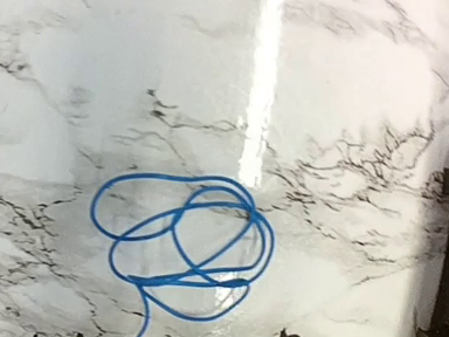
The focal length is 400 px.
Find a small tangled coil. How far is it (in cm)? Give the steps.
Pixel: (201, 275)
Edge pixels: (110, 267), (260, 215)
Size in pixels = sqrt((260 - 110)**2 + (267 - 215)**2) = 159 px
True size ~ 7.5 cm
Depth = focal length * true size / size in pixels = 400 * 7.5 / 159 = 18.9 cm
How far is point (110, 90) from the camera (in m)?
0.18
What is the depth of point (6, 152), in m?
0.18
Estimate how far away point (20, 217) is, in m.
0.18
